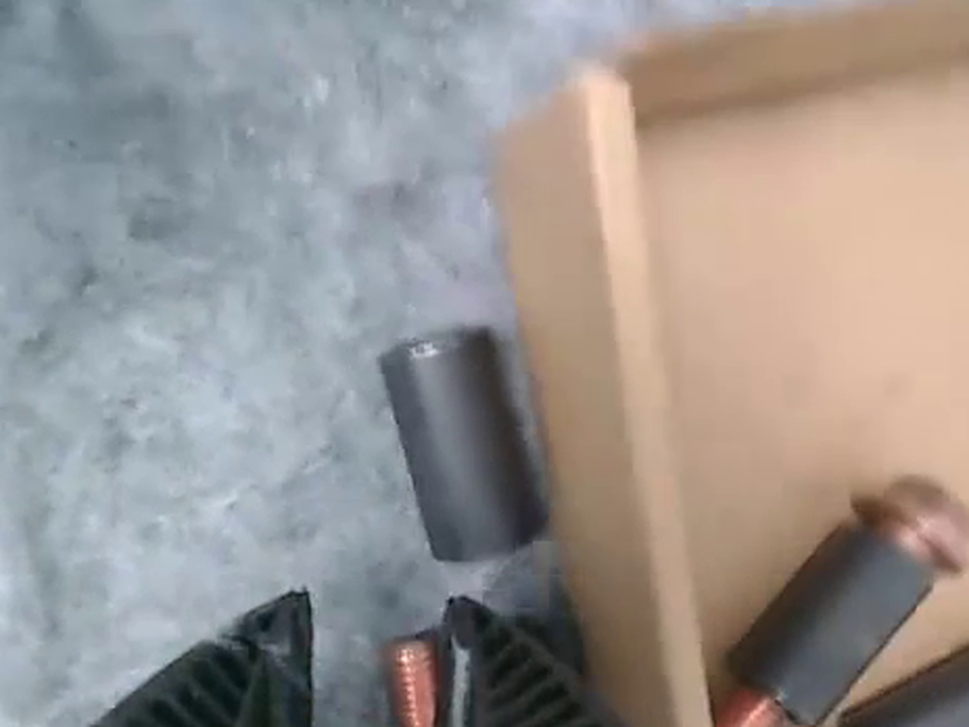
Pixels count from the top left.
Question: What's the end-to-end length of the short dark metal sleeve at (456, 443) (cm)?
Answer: Approximately 3.8 centimetres.

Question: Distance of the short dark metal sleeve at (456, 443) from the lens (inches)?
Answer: The camera is 5.9 inches from the short dark metal sleeve at (456, 443).

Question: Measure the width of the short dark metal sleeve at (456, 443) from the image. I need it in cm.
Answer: It measures about 2.1 centimetres.

